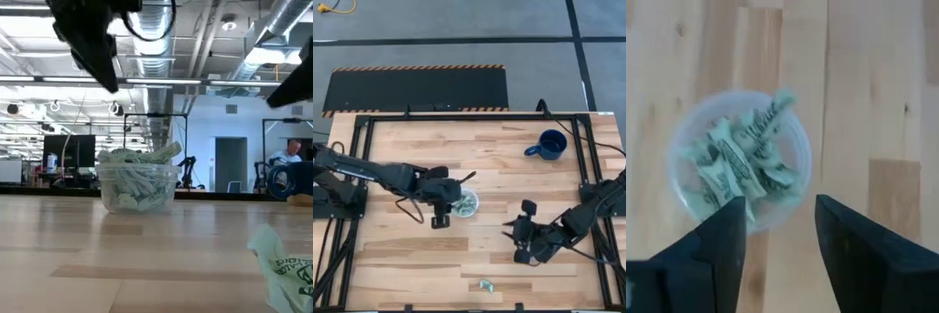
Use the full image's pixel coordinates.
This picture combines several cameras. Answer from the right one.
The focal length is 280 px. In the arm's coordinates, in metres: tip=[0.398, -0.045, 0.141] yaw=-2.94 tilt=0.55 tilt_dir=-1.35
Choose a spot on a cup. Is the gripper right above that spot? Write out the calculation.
Cup: at (738, 161)
Where the gripper would land: (774, 212)
Offset right in the image: about -0.025 m
Offset up in the image: about 0.034 m
Image right, in the arm's axes = (cos(yaw), sin(yaw)) = (cos(-2.94), sin(-2.94)) = (-0.980, -0.200)
Image up, in the arm's axes = (-sin(yaw), cos(yaw)) = (0.200, -0.980)
Move = offset right * image right + offset up * image up = -0.025 * (-0.980, -0.200) + 0.034 * (0.200, -0.980) = (0.031, -0.028) m
Goal = tip + move = (0.398, -0.045) + (0.031, -0.028) = (0.429, -0.073) m
Length of the move = sqrt(0.031^2 + (-0.028)^2) = 0.042 m
Lined up (within 0.02 m)? 0.042 >= 0.02, so no
